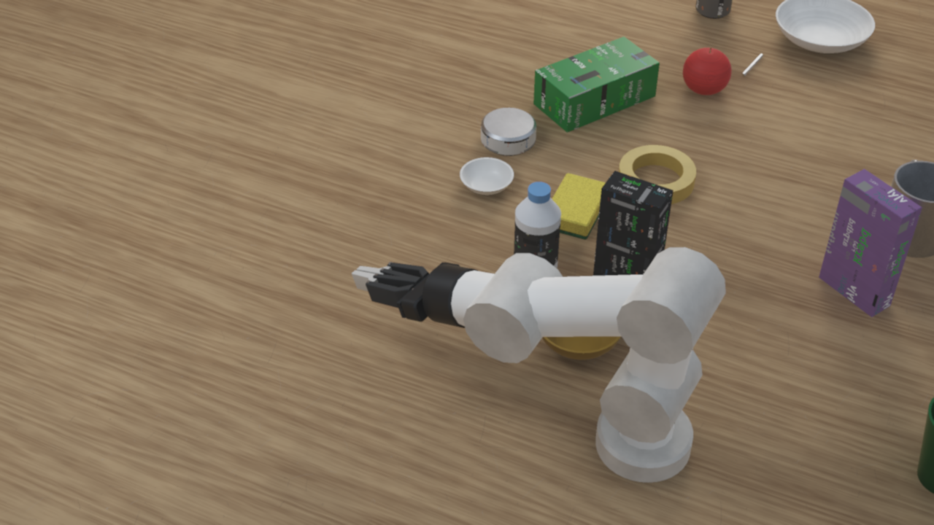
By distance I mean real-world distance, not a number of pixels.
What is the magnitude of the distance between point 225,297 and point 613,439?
0.570m

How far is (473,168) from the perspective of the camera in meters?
1.896

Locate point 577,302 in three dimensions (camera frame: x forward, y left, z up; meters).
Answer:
(1.371, -0.120, -0.044)

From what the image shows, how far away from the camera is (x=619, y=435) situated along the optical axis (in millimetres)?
1492

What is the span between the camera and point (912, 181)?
1.791m

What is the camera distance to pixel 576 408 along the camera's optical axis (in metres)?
1.568

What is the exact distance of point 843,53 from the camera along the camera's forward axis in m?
2.146

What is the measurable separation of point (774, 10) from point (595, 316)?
1.096 m

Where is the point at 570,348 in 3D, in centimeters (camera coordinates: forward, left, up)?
(163.7, -13.4, -11.2)

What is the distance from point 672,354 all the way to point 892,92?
94.8cm

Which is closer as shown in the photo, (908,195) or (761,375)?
(761,375)

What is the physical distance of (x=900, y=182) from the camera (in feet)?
5.853

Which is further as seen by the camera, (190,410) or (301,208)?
(301,208)

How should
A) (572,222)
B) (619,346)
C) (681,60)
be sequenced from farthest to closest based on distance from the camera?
1. (681,60)
2. (572,222)
3. (619,346)

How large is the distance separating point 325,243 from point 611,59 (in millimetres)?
568

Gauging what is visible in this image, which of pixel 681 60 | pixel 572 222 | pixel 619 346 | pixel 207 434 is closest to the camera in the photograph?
pixel 207 434

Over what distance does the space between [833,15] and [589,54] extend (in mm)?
489

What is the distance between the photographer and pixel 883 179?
1.899 meters

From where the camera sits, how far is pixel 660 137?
1.974 metres

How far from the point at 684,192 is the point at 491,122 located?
31.6 centimetres

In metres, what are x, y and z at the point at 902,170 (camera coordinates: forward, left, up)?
(1.769, -0.609, 0.128)

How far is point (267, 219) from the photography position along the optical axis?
1830mm

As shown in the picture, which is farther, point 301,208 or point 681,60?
point 681,60
